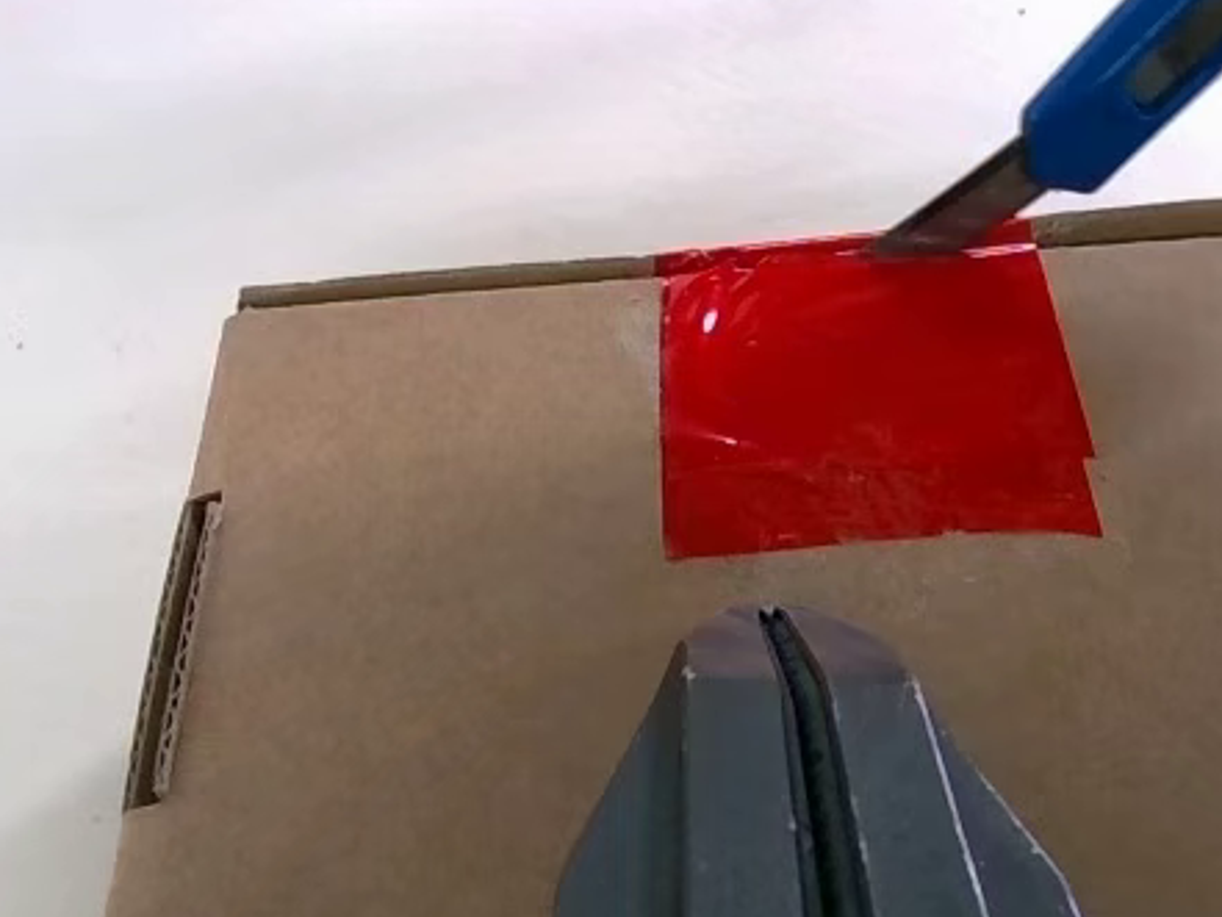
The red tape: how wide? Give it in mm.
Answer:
~48 mm
